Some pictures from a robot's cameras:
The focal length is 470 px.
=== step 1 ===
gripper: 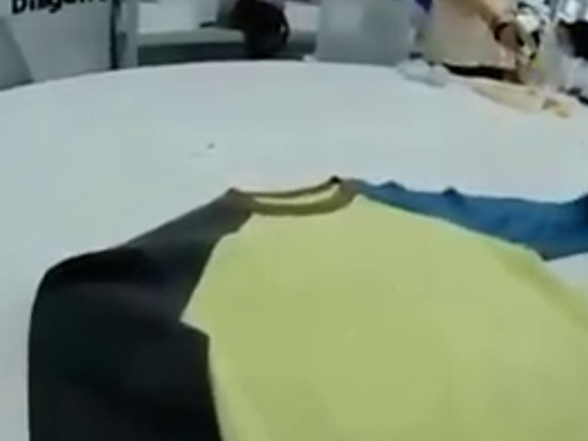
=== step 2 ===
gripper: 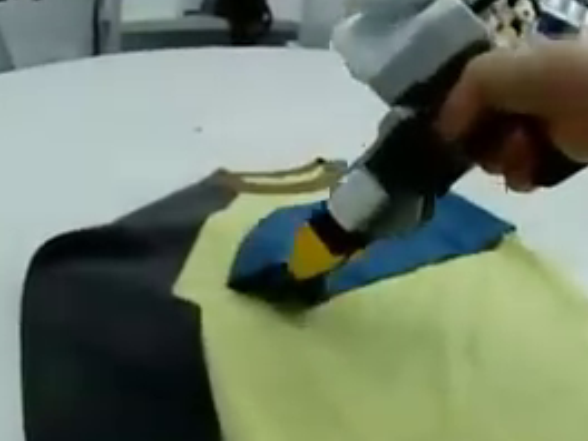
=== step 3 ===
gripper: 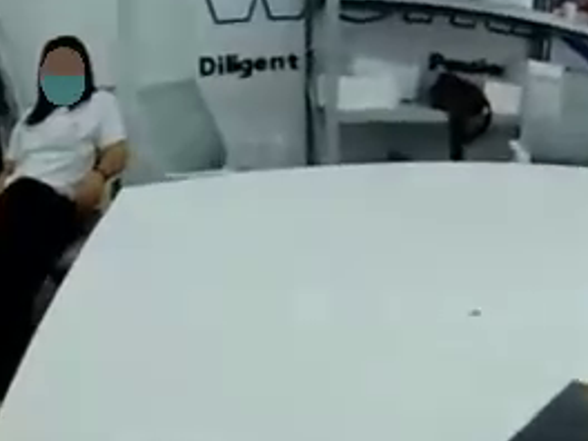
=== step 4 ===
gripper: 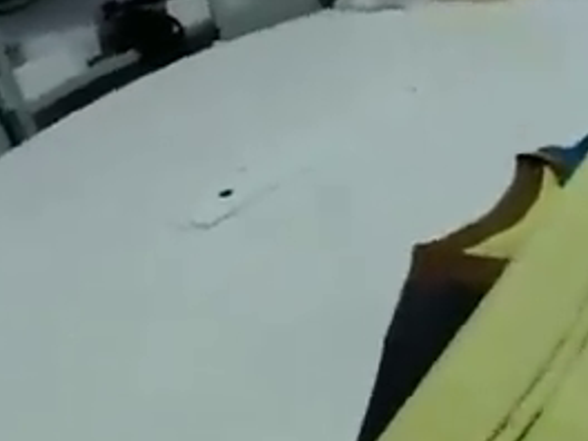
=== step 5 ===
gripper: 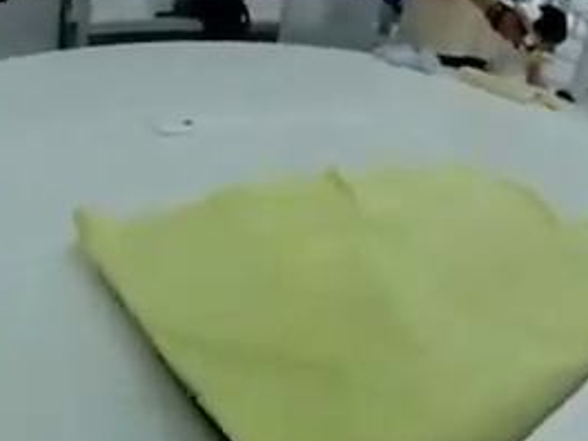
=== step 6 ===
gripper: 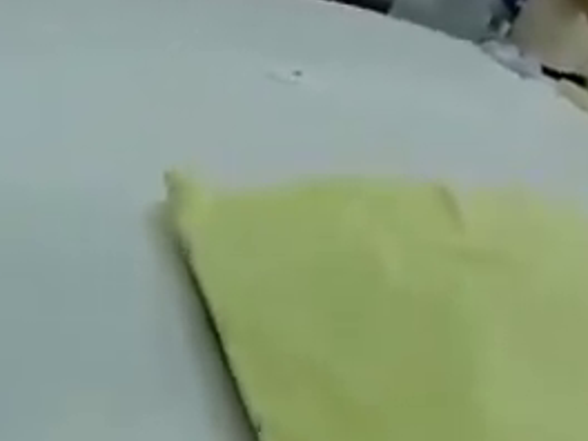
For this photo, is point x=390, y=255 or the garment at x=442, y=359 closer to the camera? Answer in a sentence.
Of point x=390, y=255 and the garment at x=442, y=359, the shallower in depth is the garment at x=442, y=359.
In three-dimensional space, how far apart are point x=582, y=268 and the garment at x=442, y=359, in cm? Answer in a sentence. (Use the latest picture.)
Point x=582, y=268 and the garment at x=442, y=359 sit about 18.1 cm from each other.
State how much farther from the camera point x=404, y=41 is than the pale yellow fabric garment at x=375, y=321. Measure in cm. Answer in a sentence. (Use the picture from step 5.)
Measured from the camera, point x=404, y=41 sits behind the pale yellow fabric garment at x=375, y=321 by 130.5 cm.
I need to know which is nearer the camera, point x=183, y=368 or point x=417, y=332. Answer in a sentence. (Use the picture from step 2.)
Between point x=183, y=368 and point x=417, y=332, the one that comes first in depth is point x=183, y=368.
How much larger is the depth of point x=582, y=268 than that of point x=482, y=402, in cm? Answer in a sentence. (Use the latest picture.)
Point x=582, y=268 is more remote from the camera than point x=482, y=402 by 12.1 cm.
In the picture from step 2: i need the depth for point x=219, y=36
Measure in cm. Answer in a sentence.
The estimated depth of point x=219, y=36 from the camera is 223.1 cm.
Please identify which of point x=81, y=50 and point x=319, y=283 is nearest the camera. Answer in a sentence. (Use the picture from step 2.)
Of point x=81, y=50 and point x=319, y=283, the lower depth value goes to point x=319, y=283.
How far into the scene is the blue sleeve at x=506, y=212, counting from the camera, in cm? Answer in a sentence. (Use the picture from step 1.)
In camera coordinates, the blue sleeve at x=506, y=212 has a depth of 50.6 cm.
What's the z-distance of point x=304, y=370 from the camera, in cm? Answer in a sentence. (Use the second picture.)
The distance between the lens and point x=304, y=370 is 25.5 cm.
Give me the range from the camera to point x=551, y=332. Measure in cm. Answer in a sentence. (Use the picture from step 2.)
Seen from the camera, point x=551, y=332 lies at a depth of 31.6 cm.
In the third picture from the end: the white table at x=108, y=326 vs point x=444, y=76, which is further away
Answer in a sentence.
Out of the white table at x=108, y=326 and point x=444, y=76, the one further from the camera is point x=444, y=76.
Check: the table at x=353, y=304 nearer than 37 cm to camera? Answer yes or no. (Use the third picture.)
No
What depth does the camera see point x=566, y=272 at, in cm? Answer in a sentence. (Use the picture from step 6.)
From the lens, point x=566, y=272 is about 27.6 cm away.
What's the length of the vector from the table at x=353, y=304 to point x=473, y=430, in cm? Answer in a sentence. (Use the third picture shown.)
From the table at x=353, y=304 to point x=473, y=430 it is 20.6 cm.
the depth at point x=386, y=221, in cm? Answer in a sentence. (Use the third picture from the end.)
The range from the camera to point x=386, y=221 is 25.0 cm.
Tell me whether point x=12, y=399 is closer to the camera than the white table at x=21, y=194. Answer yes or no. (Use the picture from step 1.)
Yes
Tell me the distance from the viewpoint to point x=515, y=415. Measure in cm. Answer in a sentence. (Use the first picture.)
Relative to the camera, point x=515, y=415 sits at a depth of 24.7 cm.
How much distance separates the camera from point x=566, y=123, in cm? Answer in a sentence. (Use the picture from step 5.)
The range from the camera to point x=566, y=123 is 98.8 cm.
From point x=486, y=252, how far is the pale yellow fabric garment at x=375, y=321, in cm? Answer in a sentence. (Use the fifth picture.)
From point x=486, y=252 to the pale yellow fabric garment at x=375, y=321 it is 12.3 cm.
